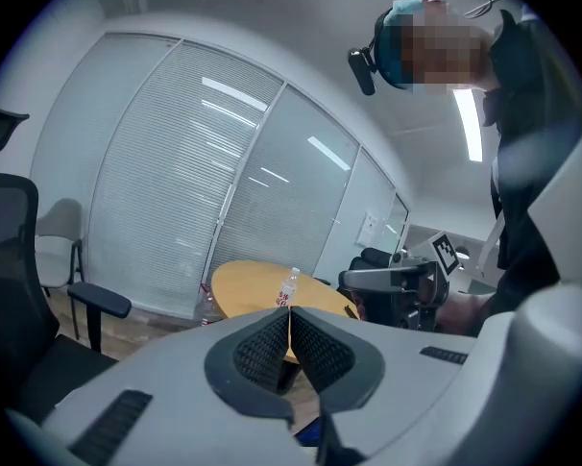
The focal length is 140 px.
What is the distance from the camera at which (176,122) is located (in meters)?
0.765

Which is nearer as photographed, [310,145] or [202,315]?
[202,315]

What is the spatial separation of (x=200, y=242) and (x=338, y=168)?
1.512m

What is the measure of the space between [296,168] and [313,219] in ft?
1.707

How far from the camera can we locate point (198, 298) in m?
1.091

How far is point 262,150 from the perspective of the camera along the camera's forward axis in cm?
110.3

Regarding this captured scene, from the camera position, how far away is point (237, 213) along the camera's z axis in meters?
1.133

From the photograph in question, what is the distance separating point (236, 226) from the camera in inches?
45.28

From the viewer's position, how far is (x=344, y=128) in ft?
4.452

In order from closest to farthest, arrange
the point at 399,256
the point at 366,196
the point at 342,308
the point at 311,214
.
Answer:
1. the point at 399,256
2. the point at 342,308
3. the point at 311,214
4. the point at 366,196

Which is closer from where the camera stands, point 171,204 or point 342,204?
point 171,204

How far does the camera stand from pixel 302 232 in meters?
1.418

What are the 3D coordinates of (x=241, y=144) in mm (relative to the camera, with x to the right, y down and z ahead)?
(-396, -716, 1032)

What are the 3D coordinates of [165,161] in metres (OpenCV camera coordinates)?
(-0.922, -0.531, 0.807)

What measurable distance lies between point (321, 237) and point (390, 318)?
1.380 m

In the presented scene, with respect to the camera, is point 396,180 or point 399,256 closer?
point 399,256

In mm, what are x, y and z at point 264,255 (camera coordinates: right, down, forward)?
(-242, 204, 1306)

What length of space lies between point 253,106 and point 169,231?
4.056ft

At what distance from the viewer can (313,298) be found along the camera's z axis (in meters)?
0.884

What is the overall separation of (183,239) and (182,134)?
82.1 cm

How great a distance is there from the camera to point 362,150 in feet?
5.050

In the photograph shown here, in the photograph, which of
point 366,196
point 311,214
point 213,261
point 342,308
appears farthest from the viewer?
point 366,196

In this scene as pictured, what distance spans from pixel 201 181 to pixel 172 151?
32.8 centimetres
